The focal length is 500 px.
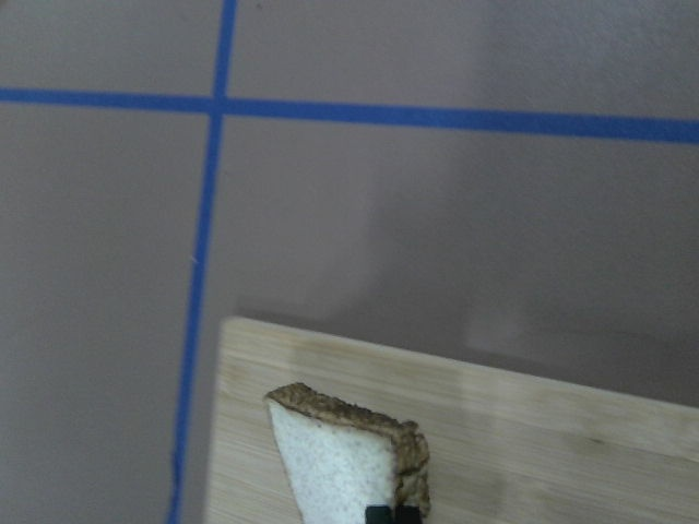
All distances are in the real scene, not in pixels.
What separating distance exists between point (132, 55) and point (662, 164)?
310mm

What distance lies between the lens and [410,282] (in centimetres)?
26.2

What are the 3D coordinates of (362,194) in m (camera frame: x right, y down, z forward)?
(0.006, -0.035, 0.271)

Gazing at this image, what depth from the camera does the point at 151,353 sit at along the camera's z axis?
1.056 feet

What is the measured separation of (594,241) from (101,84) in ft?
1.037

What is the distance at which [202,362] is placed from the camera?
30.8 cm

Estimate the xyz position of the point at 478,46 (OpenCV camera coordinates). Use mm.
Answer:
(63, -106, 249)

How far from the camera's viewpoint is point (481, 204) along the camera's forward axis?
9.81 inches

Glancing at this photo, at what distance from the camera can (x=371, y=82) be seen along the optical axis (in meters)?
0.269

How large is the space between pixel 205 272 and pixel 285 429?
14.5 cm

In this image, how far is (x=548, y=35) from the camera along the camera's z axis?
23.8cm

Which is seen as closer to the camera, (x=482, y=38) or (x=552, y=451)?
(x=552, y=451)

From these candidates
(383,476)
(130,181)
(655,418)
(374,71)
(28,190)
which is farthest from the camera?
(28,190)

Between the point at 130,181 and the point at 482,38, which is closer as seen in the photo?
the point at 482,38

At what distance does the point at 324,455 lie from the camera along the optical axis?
0.175 metres

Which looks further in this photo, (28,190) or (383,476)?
(28,190)

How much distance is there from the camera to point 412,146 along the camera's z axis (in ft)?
0.857

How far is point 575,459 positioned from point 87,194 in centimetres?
32.7

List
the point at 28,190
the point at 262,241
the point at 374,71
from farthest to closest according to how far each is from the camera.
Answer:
the point at 28,190 > the point at 262,241 > the point at 374,71

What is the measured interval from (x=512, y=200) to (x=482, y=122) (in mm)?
41

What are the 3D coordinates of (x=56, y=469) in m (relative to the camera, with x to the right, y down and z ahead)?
(-0.207, 0.148, 0.354)

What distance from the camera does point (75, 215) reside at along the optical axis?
34.4cm

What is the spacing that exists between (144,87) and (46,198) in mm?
110
